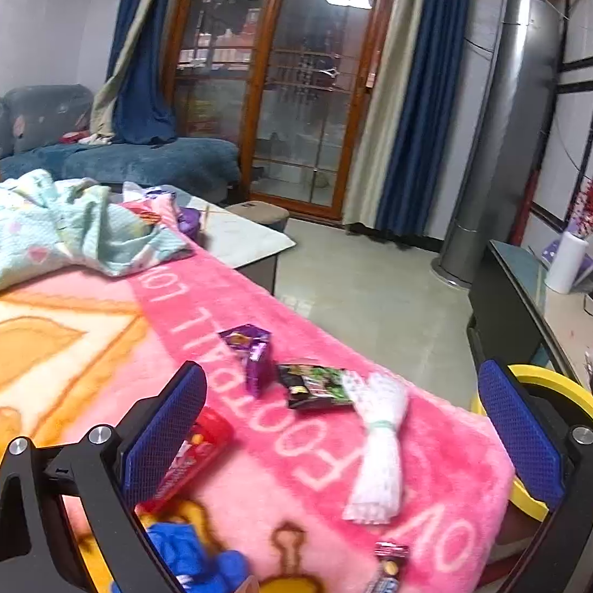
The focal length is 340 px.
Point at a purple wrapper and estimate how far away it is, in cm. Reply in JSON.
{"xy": [252, 344], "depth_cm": 27.0}
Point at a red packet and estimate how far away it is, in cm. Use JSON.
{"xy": [207, 440], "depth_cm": 19.2}
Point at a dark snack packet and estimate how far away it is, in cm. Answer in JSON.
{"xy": [312, 385], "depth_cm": 26.4}
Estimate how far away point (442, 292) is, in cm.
175.1
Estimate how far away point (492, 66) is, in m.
1.438
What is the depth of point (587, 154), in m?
1.149
